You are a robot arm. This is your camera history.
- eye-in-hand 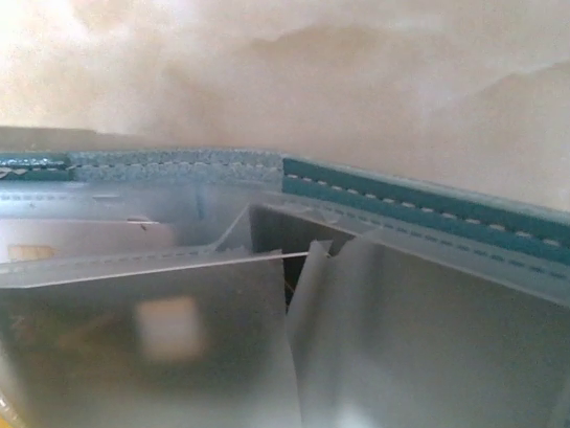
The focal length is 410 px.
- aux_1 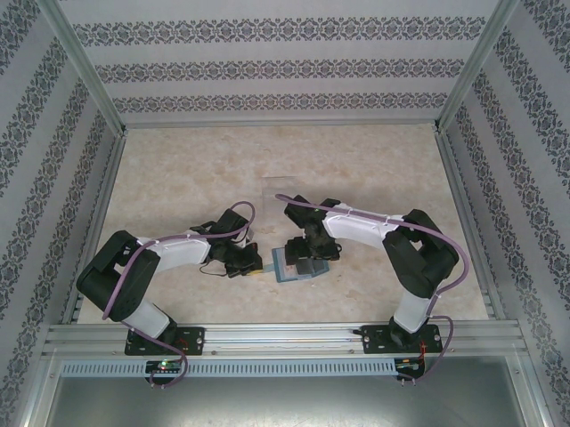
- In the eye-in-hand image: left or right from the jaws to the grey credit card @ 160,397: left
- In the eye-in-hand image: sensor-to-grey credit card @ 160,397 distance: 9.5 cm
